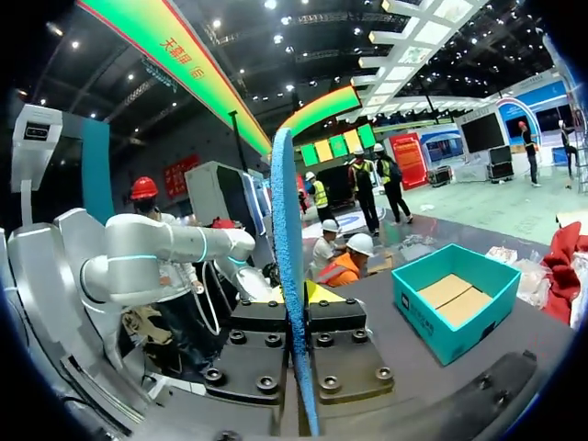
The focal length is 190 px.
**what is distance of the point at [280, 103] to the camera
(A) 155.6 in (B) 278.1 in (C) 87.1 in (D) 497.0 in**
(B)

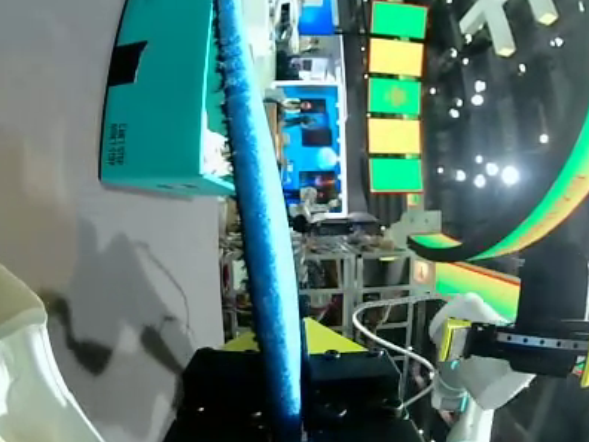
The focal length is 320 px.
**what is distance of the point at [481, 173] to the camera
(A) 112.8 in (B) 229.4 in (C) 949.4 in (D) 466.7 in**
(B)

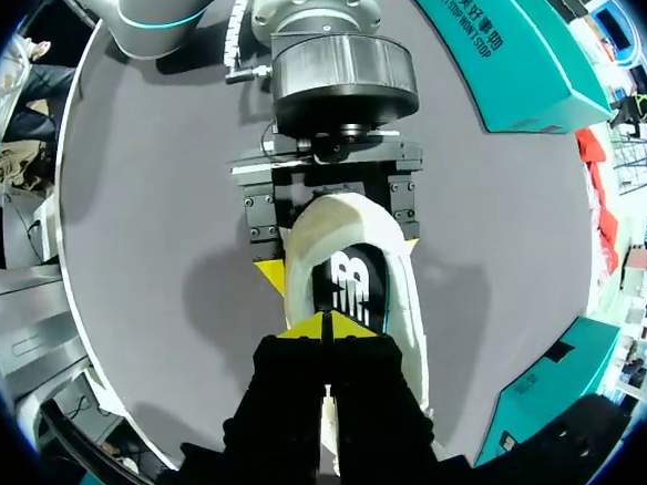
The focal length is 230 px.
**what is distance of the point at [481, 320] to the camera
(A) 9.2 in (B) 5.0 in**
(A)

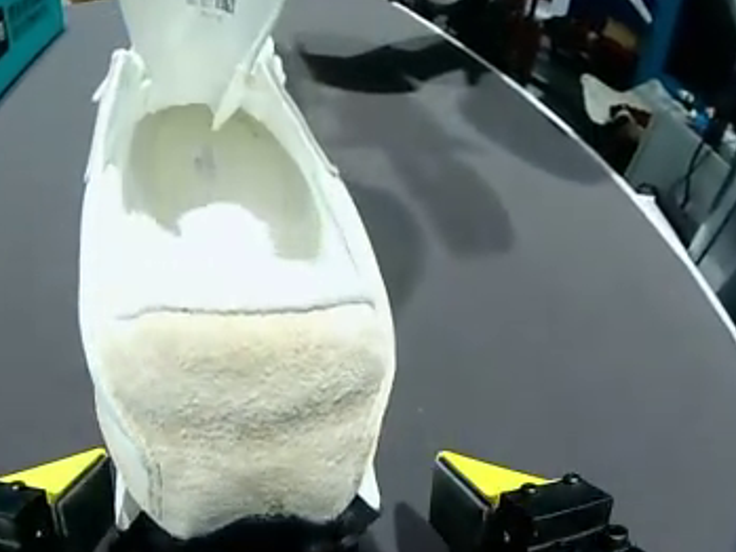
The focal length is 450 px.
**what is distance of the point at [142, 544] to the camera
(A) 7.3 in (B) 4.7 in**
(B)

